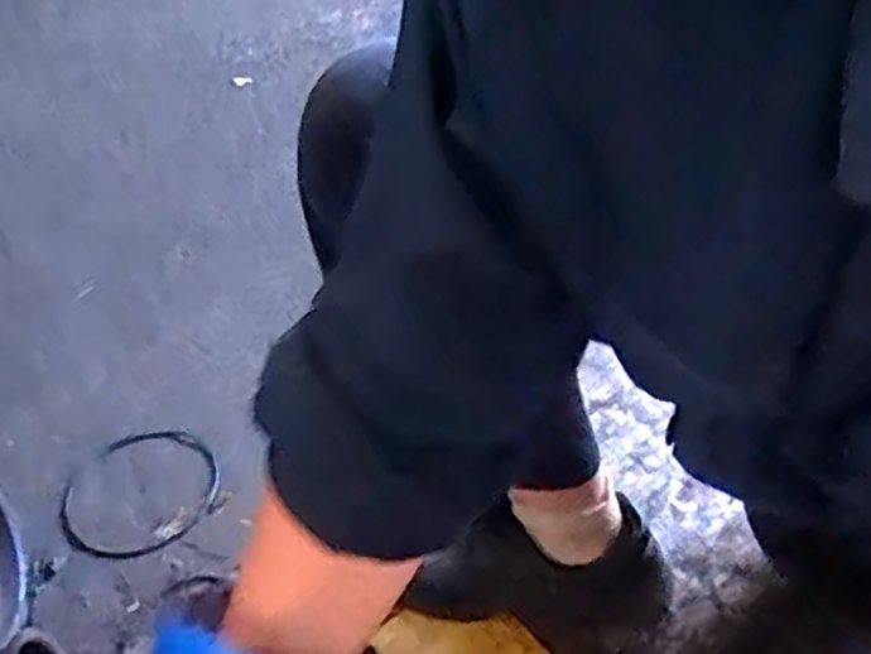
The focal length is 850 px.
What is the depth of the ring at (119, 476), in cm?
88.9
